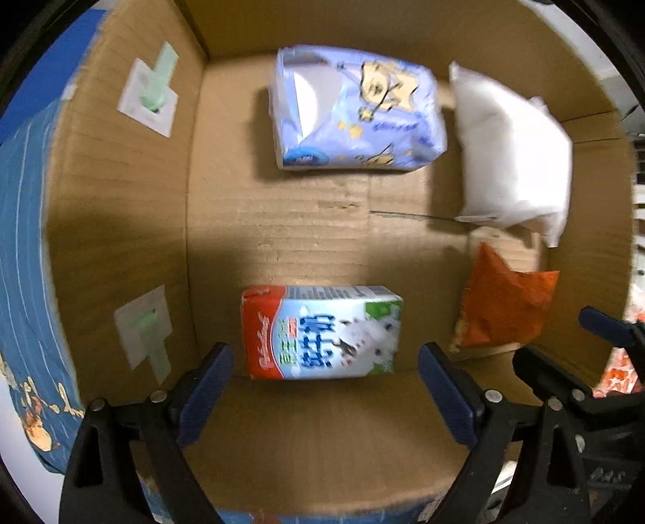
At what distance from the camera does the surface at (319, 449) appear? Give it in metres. 0.108 m
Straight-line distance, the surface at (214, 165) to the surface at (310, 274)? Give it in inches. 3.2 in
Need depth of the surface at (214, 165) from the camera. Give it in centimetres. 11.5 cm
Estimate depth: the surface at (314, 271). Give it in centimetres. 13.3 cm
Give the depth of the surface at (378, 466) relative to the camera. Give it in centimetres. 9.5 cm
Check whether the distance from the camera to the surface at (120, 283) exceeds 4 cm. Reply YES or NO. YES
